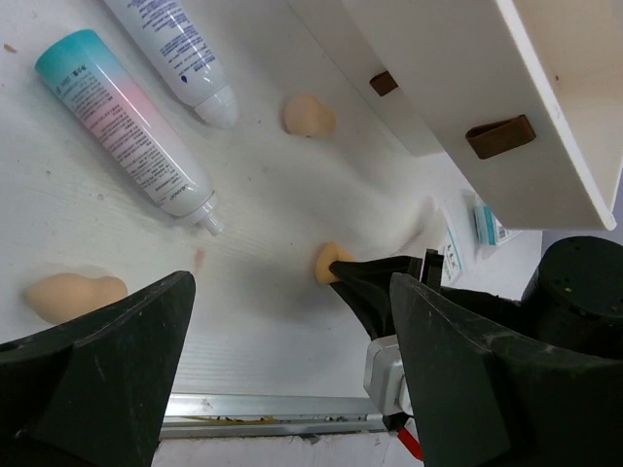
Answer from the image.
Query: Can I get the width of the pink-and-teal tube at (121, 131) (cm)? Reply in plain English.
Result: Side to side, the width of the pink-and-teal tube at (121, 131) is about 4.3cm.
Query: Estimate how far the white tube at (183, 53) lies from the pink-and-teal tube at (121, 131) in the physical scene. I need it in cm. Reply in plain English.
Result: The segment joining the pink-and-teal tube at (121, 131) and the white tube at (183, 53) has a length of 7.5cm.
Query: How far off is the white tube at (183, 53) from whoever took this picture (cm)? Reply in plain English.
Result: Along the camera's viewing axis, the white tube at (183, 53) is 27.0cm out.
Query: I'd like the distance from the camera to the pink-and-teal tube at (121, 131). I need it in cm. Reply in plain English.
Result: The camera is separated from the pink-and-teal tube at (121, 131) by 24.5cm.
